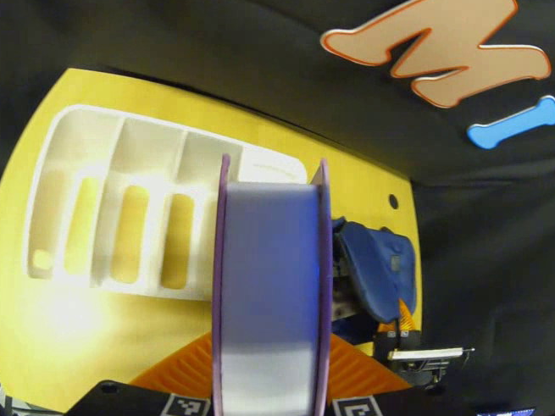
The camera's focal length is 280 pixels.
Distance of the spot at pixel (102, 61) from the lens in centimetres? Format: JSON
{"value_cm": 38.2}
Camera-to-spot at pixel (474, 87) range in centimetres? Format: JSON
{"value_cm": 34.2}
I want to know how far the spot at pixel (468, 124) is from the spot at pixel (102, 61). [centimetres] Format: JSON
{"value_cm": 77.5}
Estimate the distance from the camera to the spot at pixel (317, 94). [centimetres] Format: JSON
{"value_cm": 47.3}
The spot at pixel (317, 94) is how far from the spot at pixel (425, 47) in centimetres? Format: JSON
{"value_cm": 23.4}
